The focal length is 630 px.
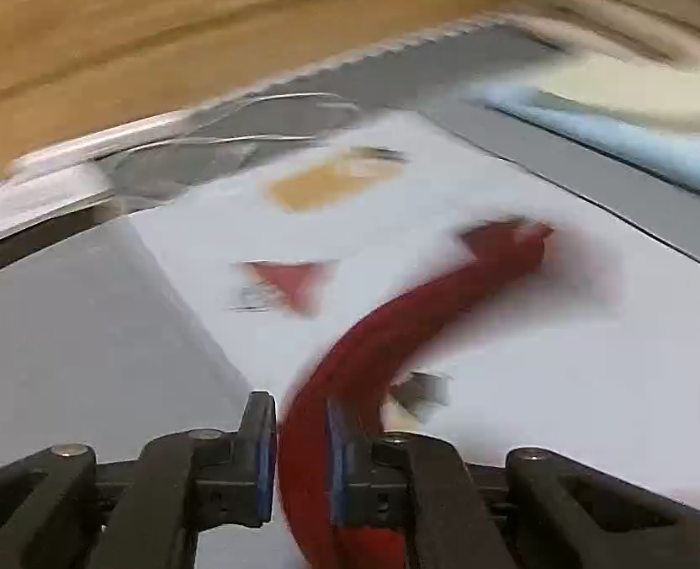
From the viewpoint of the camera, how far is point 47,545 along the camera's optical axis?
0.229ft

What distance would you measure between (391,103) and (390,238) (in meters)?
0.226

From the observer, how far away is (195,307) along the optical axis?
0.397 m

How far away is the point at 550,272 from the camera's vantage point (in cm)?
39.6

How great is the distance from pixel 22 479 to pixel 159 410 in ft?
0.858

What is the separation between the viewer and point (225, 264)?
42.9 cm

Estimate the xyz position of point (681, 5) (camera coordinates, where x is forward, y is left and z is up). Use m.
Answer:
(0.586, -0.380, 0.307)

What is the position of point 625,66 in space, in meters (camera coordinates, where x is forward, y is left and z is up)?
(0.556, -0.278, 0.212)

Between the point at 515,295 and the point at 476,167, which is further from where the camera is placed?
the point at 476,167

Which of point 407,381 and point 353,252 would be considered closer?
point 407,381

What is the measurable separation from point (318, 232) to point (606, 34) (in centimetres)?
48.9

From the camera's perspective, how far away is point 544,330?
357 millimetres

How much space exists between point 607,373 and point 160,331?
10.62 inches

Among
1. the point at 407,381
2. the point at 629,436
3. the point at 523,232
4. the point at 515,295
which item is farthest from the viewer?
the point at 523,232

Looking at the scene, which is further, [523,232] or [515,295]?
[523,232]

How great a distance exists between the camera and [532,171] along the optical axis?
49.4cm

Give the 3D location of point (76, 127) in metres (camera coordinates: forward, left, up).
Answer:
(0.605, 0.289, 0.165)

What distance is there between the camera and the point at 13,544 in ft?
0.208

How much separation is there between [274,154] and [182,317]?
0.699ft

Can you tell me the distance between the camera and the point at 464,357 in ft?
1.142

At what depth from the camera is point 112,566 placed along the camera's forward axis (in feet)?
0.208

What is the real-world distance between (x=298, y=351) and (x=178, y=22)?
0.440 metres

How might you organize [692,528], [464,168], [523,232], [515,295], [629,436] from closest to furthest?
[692,528] → [629,436] → [515,295] → [523,232] → [464,168]
